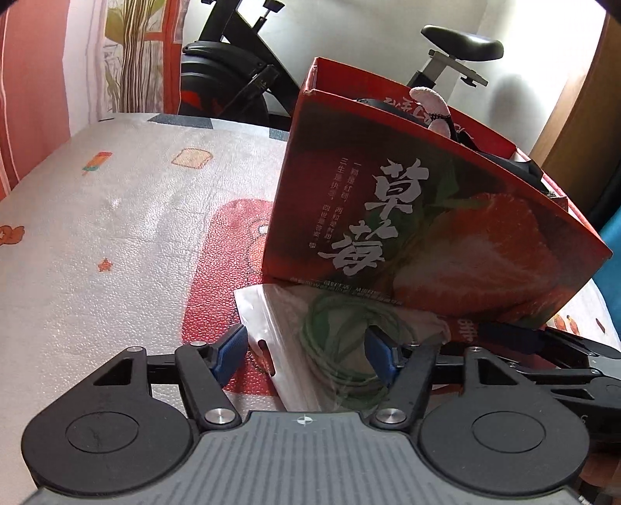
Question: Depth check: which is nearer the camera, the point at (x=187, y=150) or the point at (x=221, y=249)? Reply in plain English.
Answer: The point at (x=221, y=249).

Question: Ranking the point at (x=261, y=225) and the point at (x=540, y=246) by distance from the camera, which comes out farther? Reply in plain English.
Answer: I'd go with the point at (x=261, y=225).

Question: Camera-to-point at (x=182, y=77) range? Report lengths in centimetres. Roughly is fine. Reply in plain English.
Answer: I'd say 64 cm.

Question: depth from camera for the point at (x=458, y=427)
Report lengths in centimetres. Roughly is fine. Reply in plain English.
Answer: Approximately 5 cm.

